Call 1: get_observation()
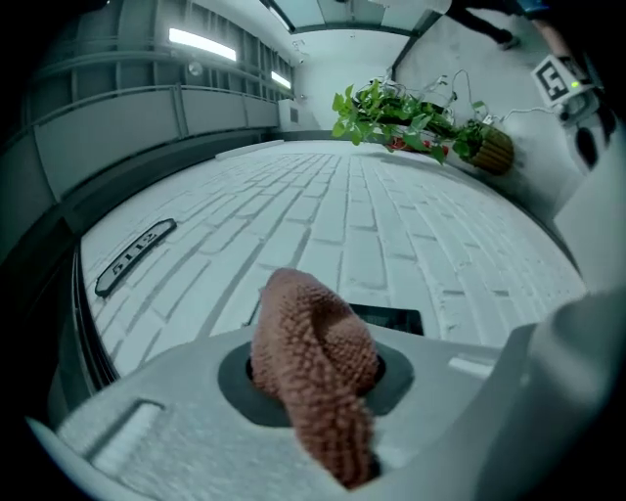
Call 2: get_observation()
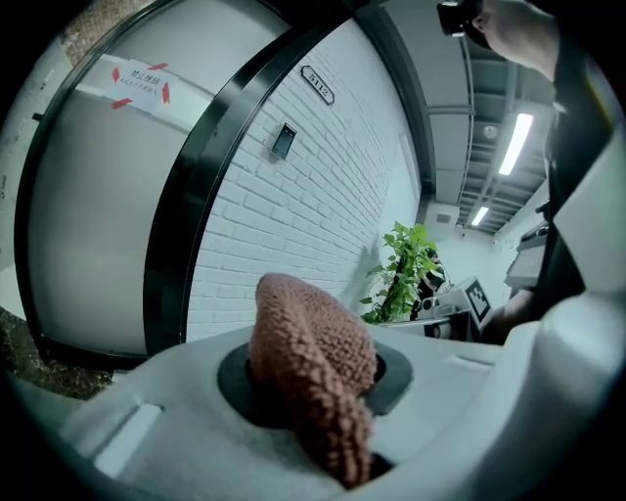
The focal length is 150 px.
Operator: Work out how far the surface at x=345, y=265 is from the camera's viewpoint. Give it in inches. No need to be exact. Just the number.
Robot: 46
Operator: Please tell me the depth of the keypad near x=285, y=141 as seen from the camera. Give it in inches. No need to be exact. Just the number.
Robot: 20
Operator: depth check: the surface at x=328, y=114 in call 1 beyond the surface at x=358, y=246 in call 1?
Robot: yes
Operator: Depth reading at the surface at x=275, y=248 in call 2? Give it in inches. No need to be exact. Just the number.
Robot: 26
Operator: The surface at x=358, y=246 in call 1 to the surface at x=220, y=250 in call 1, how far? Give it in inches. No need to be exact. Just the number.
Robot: 9
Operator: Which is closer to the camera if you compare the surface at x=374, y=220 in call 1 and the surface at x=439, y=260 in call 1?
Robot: surface at x=439, y=260 in call 1
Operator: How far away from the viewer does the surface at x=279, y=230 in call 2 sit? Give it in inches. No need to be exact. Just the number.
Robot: 26
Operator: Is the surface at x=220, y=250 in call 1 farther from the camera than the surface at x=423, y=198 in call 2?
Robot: no
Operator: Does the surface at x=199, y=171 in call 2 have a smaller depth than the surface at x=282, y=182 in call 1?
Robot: yes
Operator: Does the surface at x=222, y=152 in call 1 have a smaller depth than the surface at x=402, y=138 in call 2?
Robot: no
